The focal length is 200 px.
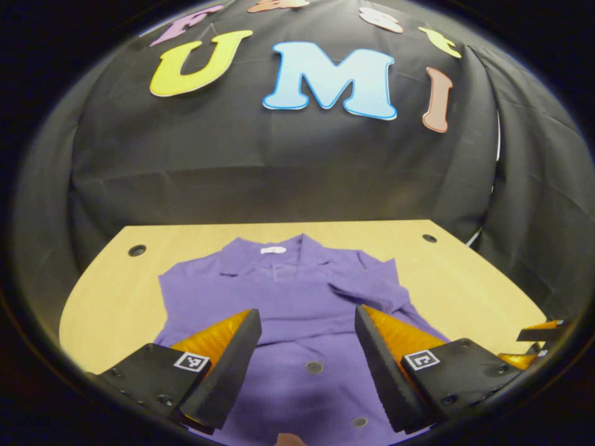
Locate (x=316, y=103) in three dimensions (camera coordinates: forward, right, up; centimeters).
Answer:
(47.6, 4.9, 39.5)

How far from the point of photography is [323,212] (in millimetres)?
644

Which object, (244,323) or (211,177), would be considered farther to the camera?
(211,177)

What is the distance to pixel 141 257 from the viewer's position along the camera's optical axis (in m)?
0.397

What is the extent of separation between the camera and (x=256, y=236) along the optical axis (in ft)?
1.793

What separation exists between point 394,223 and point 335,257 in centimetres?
35.3

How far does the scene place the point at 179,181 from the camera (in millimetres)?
542

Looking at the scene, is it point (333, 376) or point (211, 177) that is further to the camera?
point (211, 177)

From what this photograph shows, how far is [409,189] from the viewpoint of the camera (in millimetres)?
631

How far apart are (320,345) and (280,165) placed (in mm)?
515

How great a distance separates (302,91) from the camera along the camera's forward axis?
45.6cm

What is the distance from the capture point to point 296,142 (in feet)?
1.745

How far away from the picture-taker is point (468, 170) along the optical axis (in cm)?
57.6

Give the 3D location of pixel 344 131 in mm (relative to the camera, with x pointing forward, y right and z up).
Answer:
(509, 134, 303)

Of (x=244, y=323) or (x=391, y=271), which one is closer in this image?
(x=244, y=323)

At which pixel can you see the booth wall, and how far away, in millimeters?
(284,173), 570 millimeters

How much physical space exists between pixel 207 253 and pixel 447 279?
612 mm

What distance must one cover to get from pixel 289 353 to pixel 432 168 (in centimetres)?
77.6
